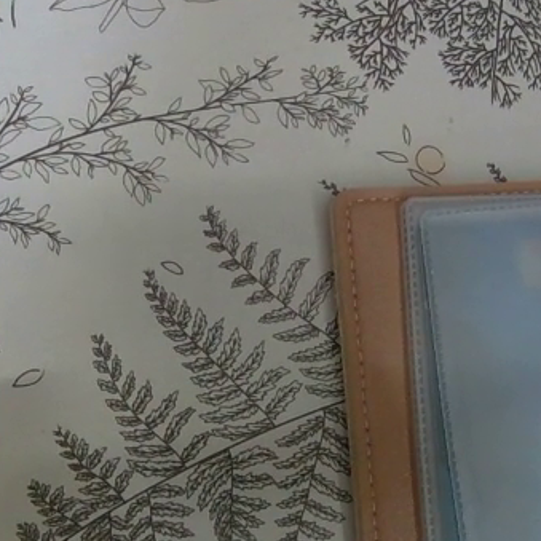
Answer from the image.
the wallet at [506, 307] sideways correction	6.3 cm to the right
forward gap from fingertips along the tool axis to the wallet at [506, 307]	5.7 cm
